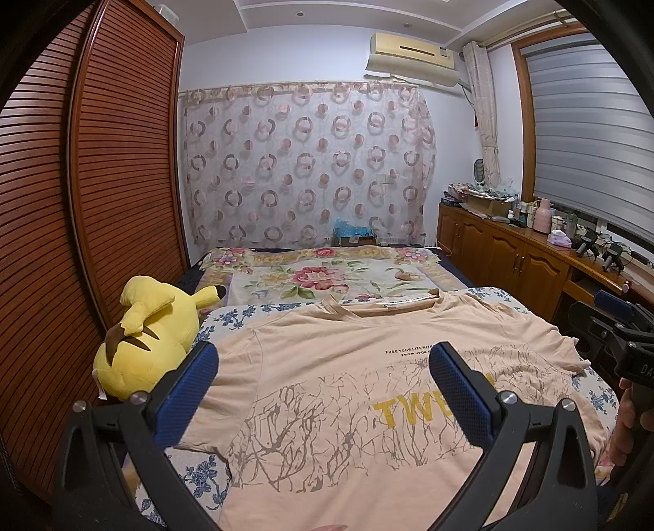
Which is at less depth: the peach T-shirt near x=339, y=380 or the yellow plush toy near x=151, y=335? It's the peach T-shirt.
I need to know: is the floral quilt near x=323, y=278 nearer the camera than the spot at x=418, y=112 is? yes
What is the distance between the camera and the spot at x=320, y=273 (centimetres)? 130.4 centimeters.
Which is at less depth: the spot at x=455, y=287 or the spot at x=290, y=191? The spot at x=455, y=287 sits closer.
